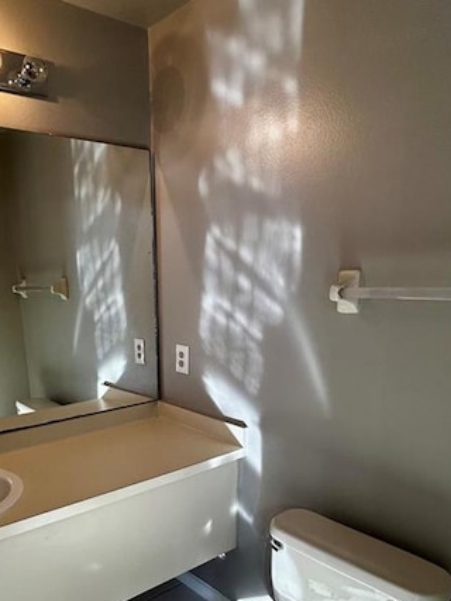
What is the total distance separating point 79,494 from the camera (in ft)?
4.39

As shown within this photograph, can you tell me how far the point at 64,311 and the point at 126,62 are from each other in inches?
36.6

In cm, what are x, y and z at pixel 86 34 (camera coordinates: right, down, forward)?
(-49, -88, 191)

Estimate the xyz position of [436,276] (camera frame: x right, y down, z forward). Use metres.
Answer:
(0.51, -0.04, 1.32)

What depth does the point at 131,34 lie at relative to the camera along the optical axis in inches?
79.9

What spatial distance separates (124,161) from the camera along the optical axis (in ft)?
6.69

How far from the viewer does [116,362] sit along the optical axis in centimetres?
204

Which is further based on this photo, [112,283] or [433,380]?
[112,283]

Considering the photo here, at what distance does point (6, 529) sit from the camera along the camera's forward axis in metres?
1.14

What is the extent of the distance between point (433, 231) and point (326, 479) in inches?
29.9

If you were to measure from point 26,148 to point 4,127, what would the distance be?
3.6 inches

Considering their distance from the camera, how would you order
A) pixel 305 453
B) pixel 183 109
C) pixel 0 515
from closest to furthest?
pixel 0 515
pixel 305 453
pixel 183 109

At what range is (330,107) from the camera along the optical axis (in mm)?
1530

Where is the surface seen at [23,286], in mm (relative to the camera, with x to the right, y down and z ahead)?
(-737, -41, 1789)

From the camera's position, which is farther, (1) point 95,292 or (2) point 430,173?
(1) point 95,292

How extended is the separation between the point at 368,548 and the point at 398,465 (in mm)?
242

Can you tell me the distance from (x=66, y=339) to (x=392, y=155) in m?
1.26

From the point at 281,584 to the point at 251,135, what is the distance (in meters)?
1.38

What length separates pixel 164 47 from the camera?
2011 mm

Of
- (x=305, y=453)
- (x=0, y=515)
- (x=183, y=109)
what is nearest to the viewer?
(x=0, y=515)

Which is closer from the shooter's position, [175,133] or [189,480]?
[189,480]

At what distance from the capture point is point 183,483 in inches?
62.9

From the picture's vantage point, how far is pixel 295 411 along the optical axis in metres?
1.61
